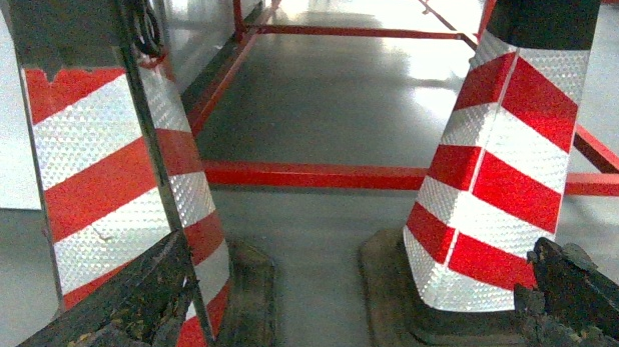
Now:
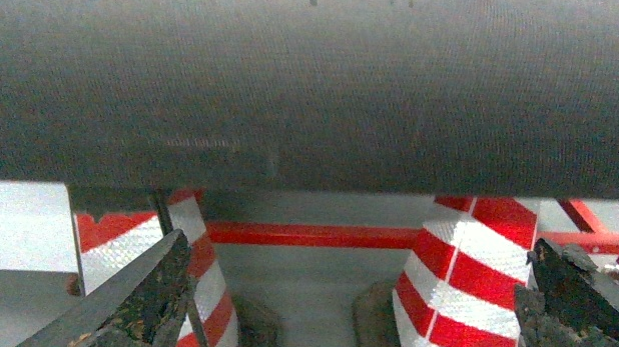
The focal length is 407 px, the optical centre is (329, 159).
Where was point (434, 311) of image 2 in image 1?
[454, 230]
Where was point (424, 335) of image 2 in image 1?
[442, 261]
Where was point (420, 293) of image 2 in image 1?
[437, 215]
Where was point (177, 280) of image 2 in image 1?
on the gripper
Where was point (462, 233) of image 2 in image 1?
[489, 130]
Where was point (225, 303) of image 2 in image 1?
[214, 223]
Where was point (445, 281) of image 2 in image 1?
[468, 191]
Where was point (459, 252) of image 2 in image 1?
[485, 153]
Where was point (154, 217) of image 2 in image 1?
[123, 76]
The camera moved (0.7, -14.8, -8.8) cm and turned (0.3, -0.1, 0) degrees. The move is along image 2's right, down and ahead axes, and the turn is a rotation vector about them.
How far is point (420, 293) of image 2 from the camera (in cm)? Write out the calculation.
In image 1: (437, 215)
Lens distortion: small
With the camera's turn undone = (437, 215) rotated by (-0.3, 0.1, 0) degrees = (438, 217)
Parallax in y = 217 - 293 = -76 px
Pixels from centre = 217 - 159 = 58 px
Depth = (focal length · move down - pixels from centre · move ahead) / parallax = (407 · (-14.8) - 58 · (-8.8)) / (-76) = (-6023.6 - (-510.4)) / (-76) = -5513.2 / (-76) = 72.5 cm
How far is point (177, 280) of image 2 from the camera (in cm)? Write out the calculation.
In image 1: it moves with the camera, so can't triangulate
Depth by eye ≈ 9.3 cm
